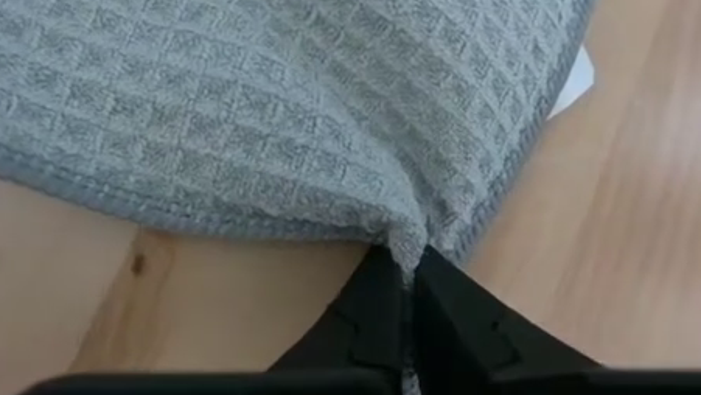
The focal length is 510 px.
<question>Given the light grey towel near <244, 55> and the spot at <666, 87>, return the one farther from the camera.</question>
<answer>Between the light grey towel near <244, 55> and the spot at <666, 87>, the object deeper in the scene is the spot at <666, 87>.</answer>
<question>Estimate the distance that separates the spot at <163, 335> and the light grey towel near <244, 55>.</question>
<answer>The 3D distance between the spot at <163, 335> and the light grey towel near <244, 55> comes to 2.3 in.</answer>
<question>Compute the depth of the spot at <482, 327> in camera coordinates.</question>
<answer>From the lens, the spot at <482, 327> is about 2.7 in away.</answer>
